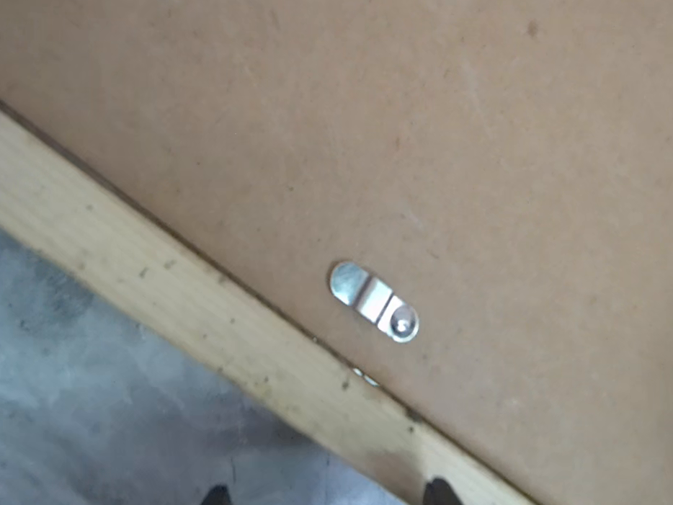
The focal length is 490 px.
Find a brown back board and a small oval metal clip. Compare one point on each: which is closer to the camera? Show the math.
Brown back board: pixel (603, 59), depth ≈ 12.4 cm
Small oval metal clip: pixel (358, 287), depth ≈ 10.3 cm
Comparison: 10.3 < 12.4
Closer: small oval metal clip
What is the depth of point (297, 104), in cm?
10.1
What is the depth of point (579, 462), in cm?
11.9
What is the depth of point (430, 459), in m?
0.101
